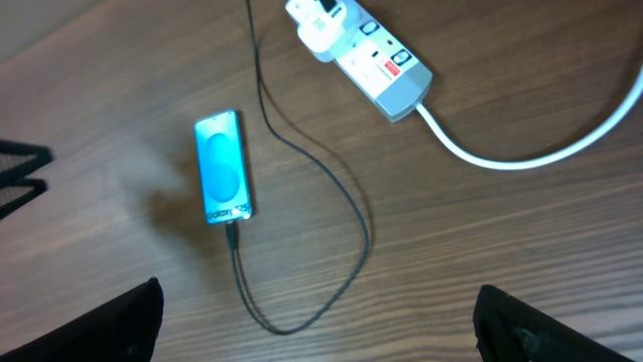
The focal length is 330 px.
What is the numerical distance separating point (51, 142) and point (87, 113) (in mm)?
89

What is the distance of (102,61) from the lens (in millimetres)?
534

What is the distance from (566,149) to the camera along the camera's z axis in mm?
315

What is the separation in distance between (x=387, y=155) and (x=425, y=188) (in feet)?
0.186

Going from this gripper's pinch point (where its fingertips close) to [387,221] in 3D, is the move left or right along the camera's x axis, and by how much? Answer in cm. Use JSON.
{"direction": "right", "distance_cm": 7.8}

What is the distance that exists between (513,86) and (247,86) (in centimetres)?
32.2

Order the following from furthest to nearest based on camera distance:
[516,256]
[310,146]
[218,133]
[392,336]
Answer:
[218,133] → [310,146] → [392,336] → [516,256]

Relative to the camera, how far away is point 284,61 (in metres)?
0.431

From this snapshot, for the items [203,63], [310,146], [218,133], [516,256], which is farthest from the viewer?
[203,63]

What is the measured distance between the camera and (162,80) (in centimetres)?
49.1

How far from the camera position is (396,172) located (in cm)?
37.2

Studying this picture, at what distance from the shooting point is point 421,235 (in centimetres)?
35.7

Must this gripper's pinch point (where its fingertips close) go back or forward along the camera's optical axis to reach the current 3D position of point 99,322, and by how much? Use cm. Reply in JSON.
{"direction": "back", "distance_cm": 2.6}

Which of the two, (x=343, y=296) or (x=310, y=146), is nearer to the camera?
(x=343, y=296)

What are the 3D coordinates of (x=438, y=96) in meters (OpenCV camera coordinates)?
(0.136, -0.095, 0.367)

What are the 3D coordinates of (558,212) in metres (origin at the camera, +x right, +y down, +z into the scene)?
(0.239, 0.033, 0.321)

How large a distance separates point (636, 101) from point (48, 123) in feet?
2.651

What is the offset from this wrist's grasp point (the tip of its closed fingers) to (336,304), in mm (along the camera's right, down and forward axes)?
(21, 109, 282)

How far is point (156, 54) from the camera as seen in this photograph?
0.501m

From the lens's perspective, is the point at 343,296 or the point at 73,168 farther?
the point at 73,168

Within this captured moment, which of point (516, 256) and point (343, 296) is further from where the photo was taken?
point (343, 296)

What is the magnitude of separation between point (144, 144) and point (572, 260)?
0.553 m

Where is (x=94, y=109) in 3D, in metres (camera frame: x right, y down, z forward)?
(-0.364, -0.115, 0.527)

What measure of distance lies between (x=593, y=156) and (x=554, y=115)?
0.176ft

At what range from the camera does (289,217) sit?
40.4cm

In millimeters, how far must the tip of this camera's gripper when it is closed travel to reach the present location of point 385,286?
291

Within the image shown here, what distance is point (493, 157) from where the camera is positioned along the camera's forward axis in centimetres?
34.3
